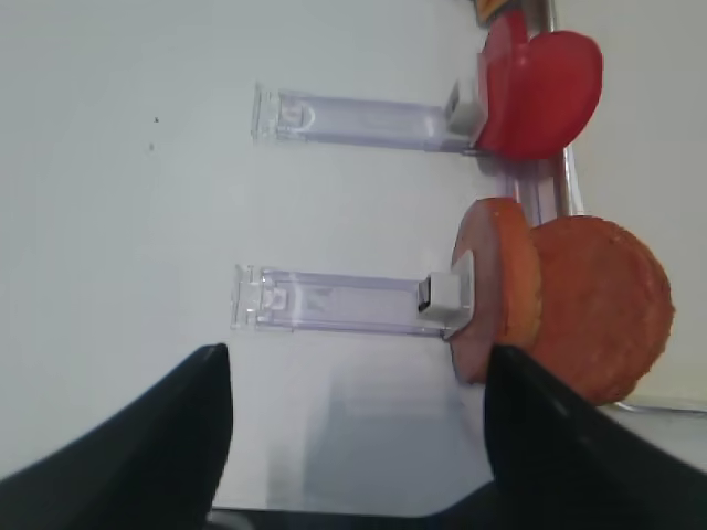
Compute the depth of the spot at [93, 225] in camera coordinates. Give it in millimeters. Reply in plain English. The spot at [93, 225] has a depth from the camera of 324mm.
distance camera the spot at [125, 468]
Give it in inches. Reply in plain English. The depth of the spot at [125, 468] is 2.8in.
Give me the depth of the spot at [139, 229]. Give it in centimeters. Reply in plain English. From the lens, the spot at [139, 229] is about 32.6cm away.
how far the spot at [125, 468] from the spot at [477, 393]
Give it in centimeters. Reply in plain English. The real-world distance between the spot at [125, 468] and the spot at [477, 393] is approximately 26.8cm.
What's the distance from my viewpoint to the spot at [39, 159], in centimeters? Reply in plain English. Along the camera's viewing axis, the spot at [39, 159] is 33.5cm out.
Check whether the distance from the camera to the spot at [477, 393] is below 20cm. No
